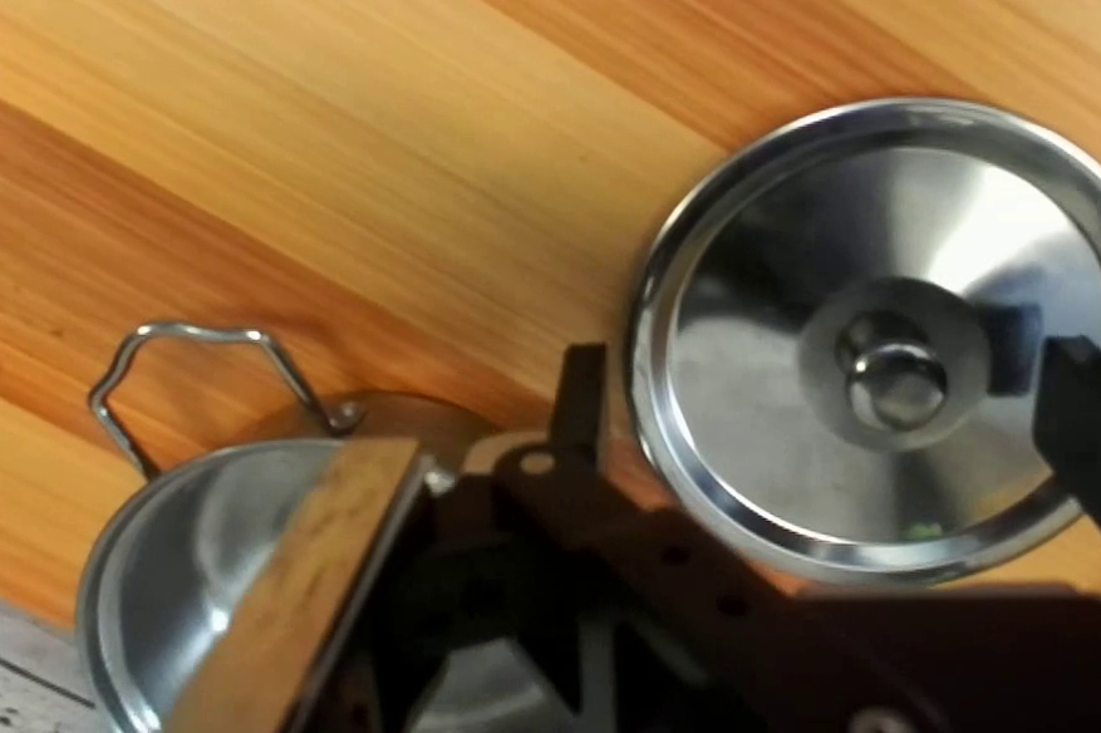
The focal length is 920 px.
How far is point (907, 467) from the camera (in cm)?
17.5
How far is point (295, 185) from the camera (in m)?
0.164
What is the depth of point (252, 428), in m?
0.176
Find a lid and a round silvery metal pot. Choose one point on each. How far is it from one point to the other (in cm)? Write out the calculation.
Lid: pixel (912, 239), depth ≈ 15.9 cm
Round silvery metal pot: pixel (176, 517), depth ≈ 16.0 cm
Offset in the image plane ≈ 13.6 cm
Depth offset = 16.0 - 15.9 = 0.1 cm
Straight-line distance = √(offset in the image plane² + depth offset²) = √(13.6² + 0.1²) = 13.6 cm
